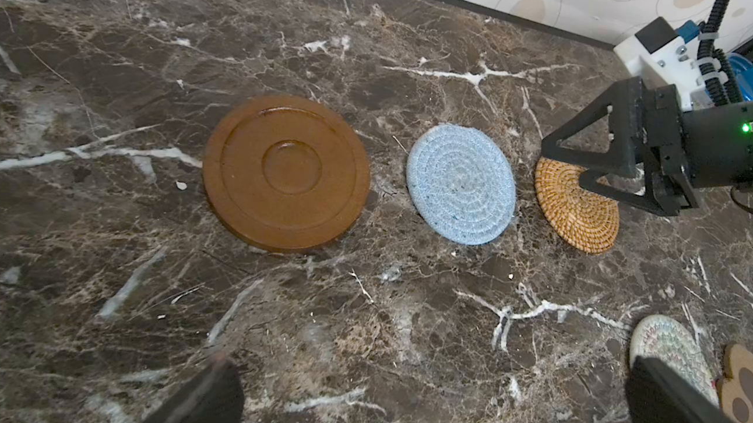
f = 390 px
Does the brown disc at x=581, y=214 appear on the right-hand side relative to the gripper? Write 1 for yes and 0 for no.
1

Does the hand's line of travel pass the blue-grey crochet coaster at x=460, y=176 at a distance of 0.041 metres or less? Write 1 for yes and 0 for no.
0

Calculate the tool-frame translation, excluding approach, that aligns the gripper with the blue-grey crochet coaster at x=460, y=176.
It's 2.3 centimetres to the right and 7.6 centimetres down.

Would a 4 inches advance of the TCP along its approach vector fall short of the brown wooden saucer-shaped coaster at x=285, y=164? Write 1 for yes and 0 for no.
1

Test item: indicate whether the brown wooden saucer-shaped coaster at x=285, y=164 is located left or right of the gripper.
Should be left.

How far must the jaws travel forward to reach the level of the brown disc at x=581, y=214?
26.1 centimetres in the pointing direction.

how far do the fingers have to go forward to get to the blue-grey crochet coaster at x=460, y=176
Estimated 23.3 centimetres.

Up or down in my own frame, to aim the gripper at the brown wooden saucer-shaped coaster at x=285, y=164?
The gripper should go down.

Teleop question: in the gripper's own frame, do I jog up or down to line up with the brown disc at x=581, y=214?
In the tool frame, the vertical direction toward the brown disc at x=581, y=214 is down.

